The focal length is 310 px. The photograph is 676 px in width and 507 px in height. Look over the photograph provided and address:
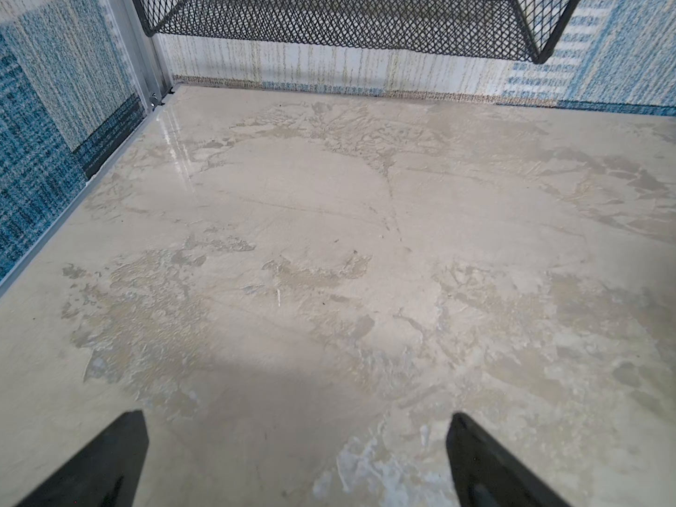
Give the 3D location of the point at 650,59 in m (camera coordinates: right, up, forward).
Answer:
(0.320, 0.189, 0.376)

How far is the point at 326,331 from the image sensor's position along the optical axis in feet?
0.617

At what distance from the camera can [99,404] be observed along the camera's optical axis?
0.150 metres

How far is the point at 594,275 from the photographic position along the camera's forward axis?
23.3 cm

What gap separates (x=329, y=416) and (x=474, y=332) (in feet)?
0.322

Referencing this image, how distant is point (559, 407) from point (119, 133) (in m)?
0.484

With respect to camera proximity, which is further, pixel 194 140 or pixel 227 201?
pixel 194 140

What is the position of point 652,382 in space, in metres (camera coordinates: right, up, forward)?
(0.163, -0.063, 0.191)

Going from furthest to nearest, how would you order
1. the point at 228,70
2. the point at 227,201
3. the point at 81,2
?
the point at 228,70
the point at 81,2
the point at 227,201

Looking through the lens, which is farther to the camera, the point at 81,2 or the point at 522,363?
the point at 81,2

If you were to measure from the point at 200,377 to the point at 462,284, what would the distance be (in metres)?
0.171

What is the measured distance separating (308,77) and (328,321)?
1.010 feet

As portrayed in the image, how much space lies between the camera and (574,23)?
35.5 centimetres

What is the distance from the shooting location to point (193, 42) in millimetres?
366

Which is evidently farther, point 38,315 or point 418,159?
point 418,159

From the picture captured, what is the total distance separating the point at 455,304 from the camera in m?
0.209

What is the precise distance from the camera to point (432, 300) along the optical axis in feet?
0.685

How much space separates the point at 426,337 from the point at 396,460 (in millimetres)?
64

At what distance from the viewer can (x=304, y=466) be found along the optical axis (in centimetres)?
14.6

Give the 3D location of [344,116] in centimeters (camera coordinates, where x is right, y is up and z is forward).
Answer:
(0.4, 13.9, 34.3)

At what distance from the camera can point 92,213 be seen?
0.751 feet

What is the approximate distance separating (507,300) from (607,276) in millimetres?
74

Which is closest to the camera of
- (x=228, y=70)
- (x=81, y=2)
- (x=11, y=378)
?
(x=11, y=378)
